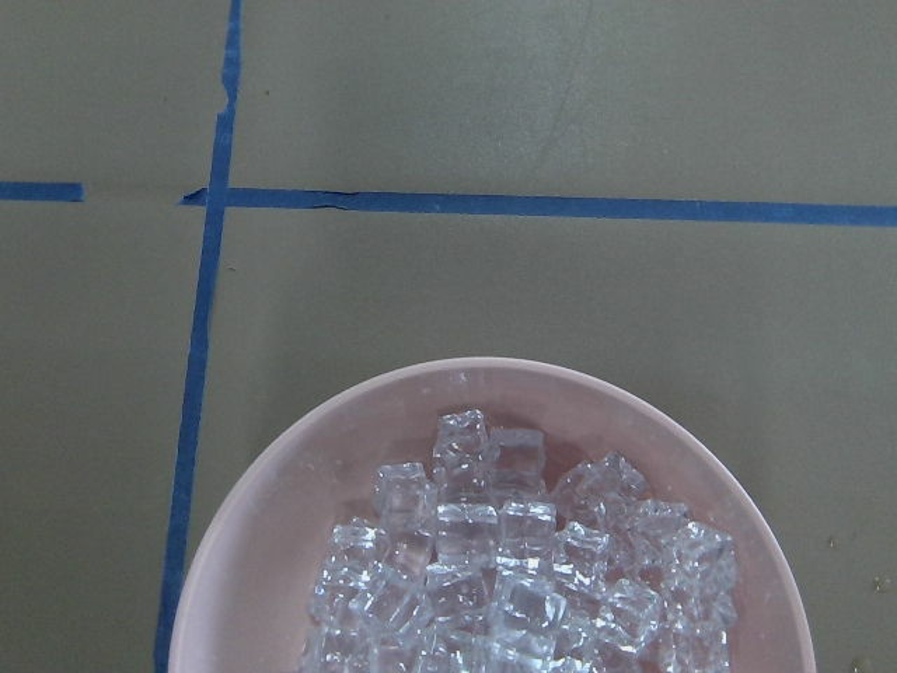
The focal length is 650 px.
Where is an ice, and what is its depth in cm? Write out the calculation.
Pixel: (466, 526)
Opposite edges: (437, 535), (496, 535)
Size in pixels = 496 - 437 = 59 px
Actual size: about 2.4 cm
Distance = focal length * actual size / size in pixels = 650 * 2.4 / 59 = 26.4 cm
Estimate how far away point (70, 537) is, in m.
0.315
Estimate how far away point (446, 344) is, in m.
0.319
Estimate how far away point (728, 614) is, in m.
0.227
